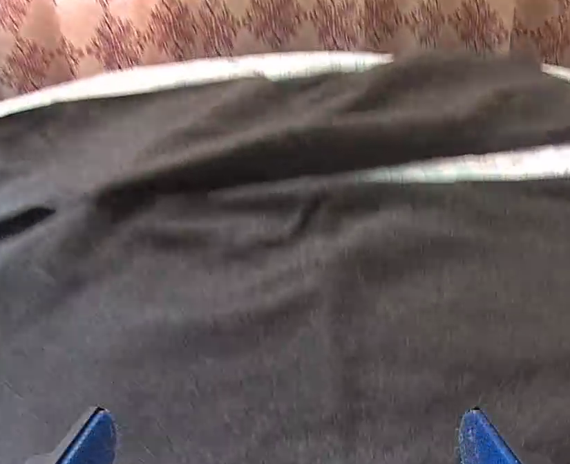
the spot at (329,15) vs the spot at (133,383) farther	spot at (329,15)
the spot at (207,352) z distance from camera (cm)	21
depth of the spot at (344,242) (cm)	26
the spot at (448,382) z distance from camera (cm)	19
